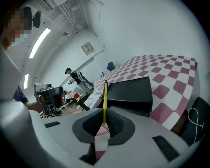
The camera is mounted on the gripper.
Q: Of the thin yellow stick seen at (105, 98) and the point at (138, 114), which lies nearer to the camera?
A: The thin yellow stick seen at (105, 98).
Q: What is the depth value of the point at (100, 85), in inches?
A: Roughly 26.6 inches.
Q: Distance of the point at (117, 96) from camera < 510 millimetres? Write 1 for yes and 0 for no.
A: 1
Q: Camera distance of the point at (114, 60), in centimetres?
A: Roughly 202.2 centimetres.
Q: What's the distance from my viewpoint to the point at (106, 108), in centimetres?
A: Roughly 9.9 centimetres.
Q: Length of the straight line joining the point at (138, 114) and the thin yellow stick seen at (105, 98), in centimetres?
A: Roughly 16.8 centimetres.
